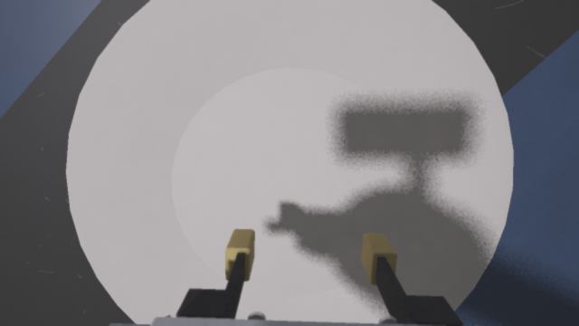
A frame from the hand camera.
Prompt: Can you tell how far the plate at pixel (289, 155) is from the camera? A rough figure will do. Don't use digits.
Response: Twenty-one centimetres

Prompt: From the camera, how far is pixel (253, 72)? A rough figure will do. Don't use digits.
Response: Twenty centimetres

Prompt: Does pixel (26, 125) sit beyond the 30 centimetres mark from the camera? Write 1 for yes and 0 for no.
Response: 0

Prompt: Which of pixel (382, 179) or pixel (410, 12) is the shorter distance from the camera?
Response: Pixel (410, 12)

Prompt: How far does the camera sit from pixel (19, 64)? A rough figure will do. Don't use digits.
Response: Twenty-one centimetres

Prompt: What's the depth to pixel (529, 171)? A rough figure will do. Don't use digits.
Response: Twenty-three centimetres

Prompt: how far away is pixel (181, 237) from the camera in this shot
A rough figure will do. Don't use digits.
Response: Twenty-three centimetres

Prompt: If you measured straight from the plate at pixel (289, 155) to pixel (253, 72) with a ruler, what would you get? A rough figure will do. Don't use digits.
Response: Five centimetres

